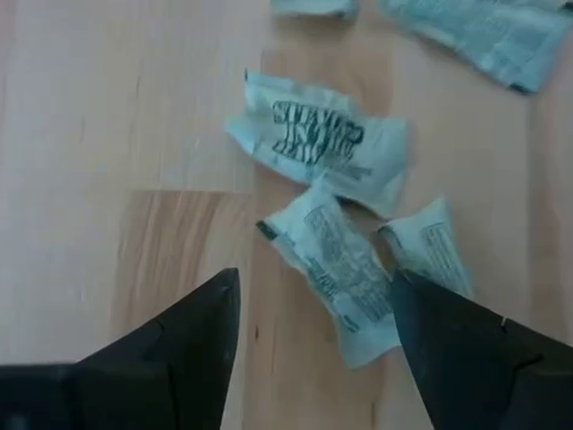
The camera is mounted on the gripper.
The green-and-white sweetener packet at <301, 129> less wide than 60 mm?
Yes.
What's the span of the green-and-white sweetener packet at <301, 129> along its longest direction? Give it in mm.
About 54 mm.
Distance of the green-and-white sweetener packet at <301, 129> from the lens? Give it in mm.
Somewhere near 116 mm.
